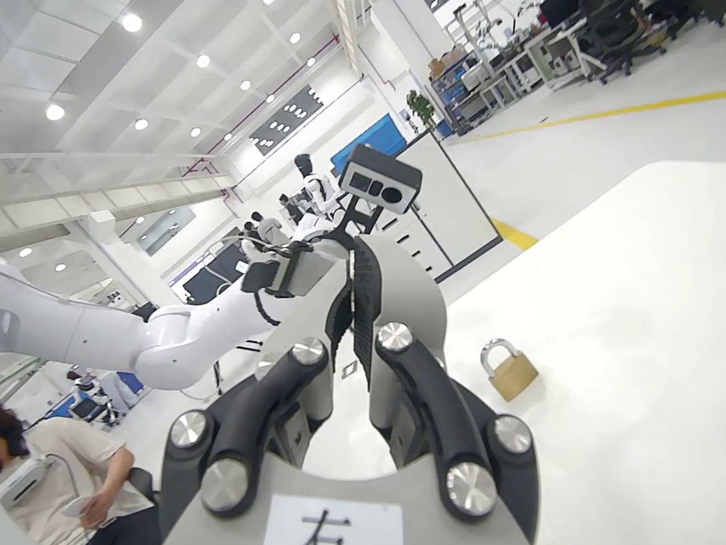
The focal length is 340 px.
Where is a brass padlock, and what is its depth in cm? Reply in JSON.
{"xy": [515, 374], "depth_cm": 32.5}
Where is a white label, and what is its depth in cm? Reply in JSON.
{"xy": [316, 540], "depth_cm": 4.9}
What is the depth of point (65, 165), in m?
4.275
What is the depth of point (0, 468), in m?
1.034
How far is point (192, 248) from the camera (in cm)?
577.8
